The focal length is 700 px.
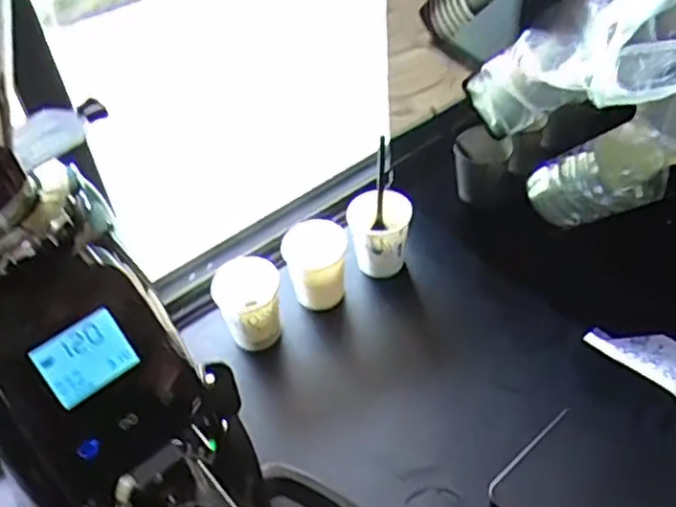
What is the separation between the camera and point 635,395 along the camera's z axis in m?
0.68

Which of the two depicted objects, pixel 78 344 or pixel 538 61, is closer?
pixel 78 344

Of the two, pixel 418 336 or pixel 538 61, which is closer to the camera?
pixel 538 61

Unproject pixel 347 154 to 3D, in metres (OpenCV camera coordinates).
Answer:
(0.012, -0.127, 0.902)

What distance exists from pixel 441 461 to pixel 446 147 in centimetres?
34.4

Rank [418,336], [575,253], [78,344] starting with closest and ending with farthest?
[78,344]
[575,253]
[418,336]

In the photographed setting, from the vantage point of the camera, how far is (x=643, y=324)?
0.67 metres

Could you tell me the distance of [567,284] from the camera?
72.5 cm

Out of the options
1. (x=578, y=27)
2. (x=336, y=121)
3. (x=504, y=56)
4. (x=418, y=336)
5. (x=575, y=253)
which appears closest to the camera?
(x=578, y=27)

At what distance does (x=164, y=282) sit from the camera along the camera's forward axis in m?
0.86

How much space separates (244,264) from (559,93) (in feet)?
1.11

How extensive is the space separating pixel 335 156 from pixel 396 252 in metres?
0.22

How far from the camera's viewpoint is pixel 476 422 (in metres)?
0.72

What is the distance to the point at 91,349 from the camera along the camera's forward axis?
0.39 m

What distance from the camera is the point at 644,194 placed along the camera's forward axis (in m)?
0.61

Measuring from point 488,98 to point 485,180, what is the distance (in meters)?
0.19

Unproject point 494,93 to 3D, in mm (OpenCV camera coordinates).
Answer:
(137, -140, 614)

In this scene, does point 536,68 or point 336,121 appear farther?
point 336,121

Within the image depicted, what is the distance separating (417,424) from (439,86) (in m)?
0.35

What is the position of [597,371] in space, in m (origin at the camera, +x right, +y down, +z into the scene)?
(0.258, 0.118, 0.700)

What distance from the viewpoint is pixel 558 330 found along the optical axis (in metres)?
0.73

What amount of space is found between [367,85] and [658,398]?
0.45 m

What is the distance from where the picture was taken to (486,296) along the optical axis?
0.76 meters
